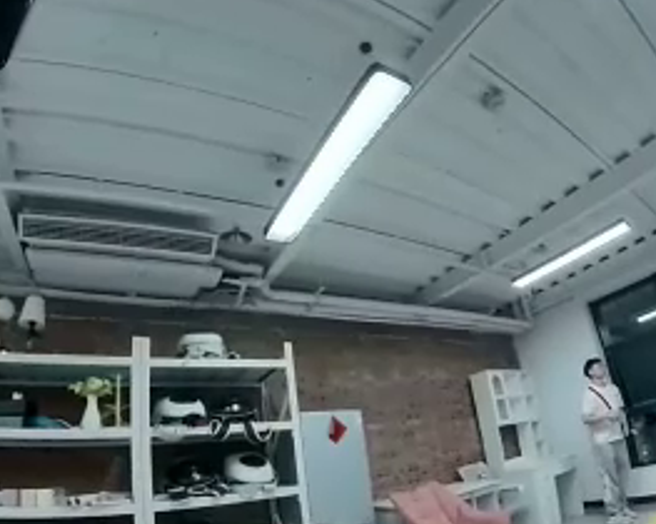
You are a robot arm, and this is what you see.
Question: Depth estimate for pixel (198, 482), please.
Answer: 1.95 m.

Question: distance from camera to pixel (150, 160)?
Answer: 2.20 m.

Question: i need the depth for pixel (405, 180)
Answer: 2.71 m.

